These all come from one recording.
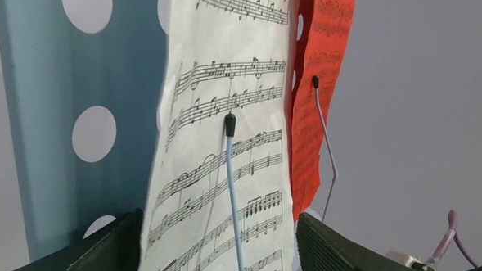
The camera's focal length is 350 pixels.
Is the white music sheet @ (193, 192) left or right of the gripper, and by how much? Left: 1.2 centimeters
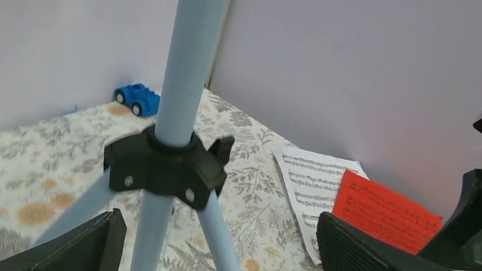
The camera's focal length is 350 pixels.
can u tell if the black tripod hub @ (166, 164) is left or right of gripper Left
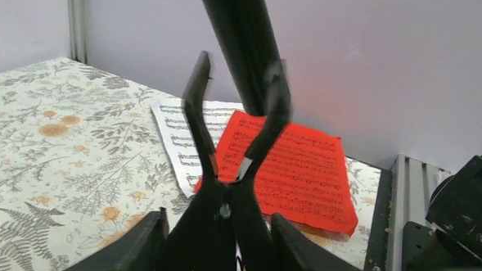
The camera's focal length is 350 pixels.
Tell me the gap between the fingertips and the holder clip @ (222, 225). 2.9 centimeters
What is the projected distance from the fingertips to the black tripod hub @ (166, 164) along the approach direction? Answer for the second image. 3.3 centimeters
